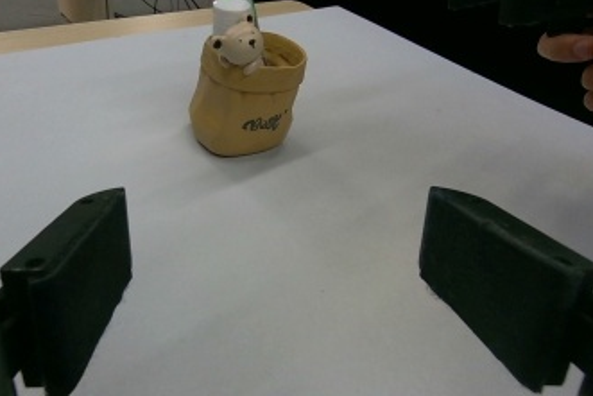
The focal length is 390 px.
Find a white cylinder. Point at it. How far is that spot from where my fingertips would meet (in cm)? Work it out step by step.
Where the fingertips would meet: at (278, 207), depth ≈ 11.4 cm
White cylinder: at (230, 6), depth ≈ 25.7 cm
Forward = object depth - fingertip depth = 25.7 - 11.4 = 14.3 cm
Right of the fingertips ≈ -2.0 cm
Down from the fingertips ≈ -12.3 cm
Total distance = √(forward² + right² + down²) = √(14.3² + (-2.0)² + (-12.3)²) = 19.0 cm
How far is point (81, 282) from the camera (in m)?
0.07
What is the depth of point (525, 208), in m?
0.33
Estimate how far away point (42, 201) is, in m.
0.25
